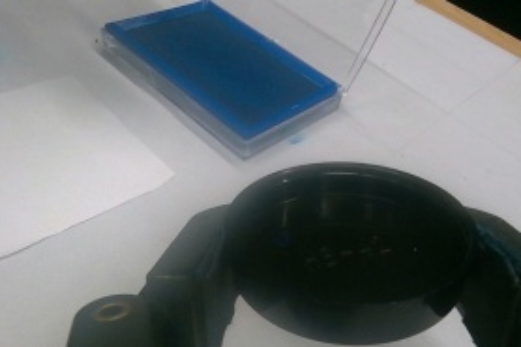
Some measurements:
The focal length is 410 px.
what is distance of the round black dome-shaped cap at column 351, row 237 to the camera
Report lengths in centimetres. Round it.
11cm.
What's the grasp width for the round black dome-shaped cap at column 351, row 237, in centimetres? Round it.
5cm.
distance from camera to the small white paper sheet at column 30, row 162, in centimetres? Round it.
20cm.
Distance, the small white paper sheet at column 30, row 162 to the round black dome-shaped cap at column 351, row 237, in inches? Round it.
7in.
